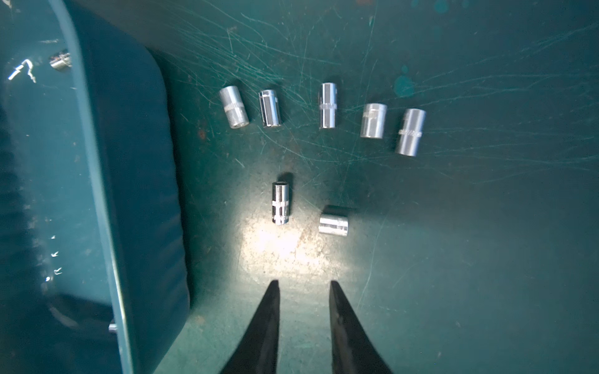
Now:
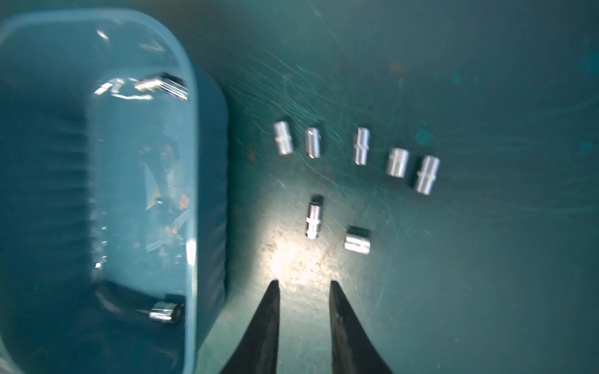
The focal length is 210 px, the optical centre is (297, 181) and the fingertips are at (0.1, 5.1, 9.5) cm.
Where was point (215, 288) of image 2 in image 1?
[171, 291]
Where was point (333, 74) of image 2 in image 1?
[286, 20]
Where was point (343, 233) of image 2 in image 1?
[317, 215]
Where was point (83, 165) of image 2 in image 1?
[10, 167]
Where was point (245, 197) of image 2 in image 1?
[200, 184]
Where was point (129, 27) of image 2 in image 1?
out of view
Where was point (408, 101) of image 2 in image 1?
[382, 42]
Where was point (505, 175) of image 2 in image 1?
[506, 123]
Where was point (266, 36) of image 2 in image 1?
out of view
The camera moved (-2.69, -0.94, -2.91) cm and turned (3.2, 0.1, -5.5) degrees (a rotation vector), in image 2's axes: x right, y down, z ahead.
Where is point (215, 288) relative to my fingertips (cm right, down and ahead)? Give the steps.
Same point in image 1: (171, 291)
Lens distortion: small
Corrected for the turn = (171, 291) rotated by (-3.2, -0.1, 5.5) degrees = (156, 293)
Shift in x = 156 - 215 = -59 px
Pixels from centre = 156 - 297 = -141 px
Depth = (focal length * move right - pixels from centre * move ahead) / shift = (210 * (-2.69) - (-141) * (-2.91)) / (-59) = (-564.9 - 410.31) / (-59) = -975.21 / (-59) = 16.5 cm
Right of the camera: about -6.5 cm
Down from the camera: about 7.8 cm
Offset = (right, down, depth) - fingertips = (-6.5, 7.8, 16.5) - (0.1, 5.1, 9.5) = (-6.6, 2.7, 7.0) cm
Between the fingers? no
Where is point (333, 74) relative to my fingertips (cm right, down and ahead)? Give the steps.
Same point in image 1: (286, 20)
Lens distortion: small
Corrected for the turn = (286, 20) rotated by (-3.2, -0.1, 5.5) degrees = (300, 38)
Shift in y = 38 - 74 = -36 px
Pixels from centre = 38 - 181 = -143 px
Depth = (focal length * move down - pixels from centre * move ahead) / shift = (210 * (-0.94) - (-143) * (-2.91)) / (-36) = (-197.4 - 416.13) / (-36) = -613.53 / (-36) = 17.0 cm
Right of the camera: about 2.8 cm
Down from the camera: about -8.1 cm
Offset = (right, down, depth) - fingertips = (2.8, -8.1, 17.0) - (0.1, 5.1, 9.5) = (2.7, -13.2, 7.5) cm
Between the fingers? no
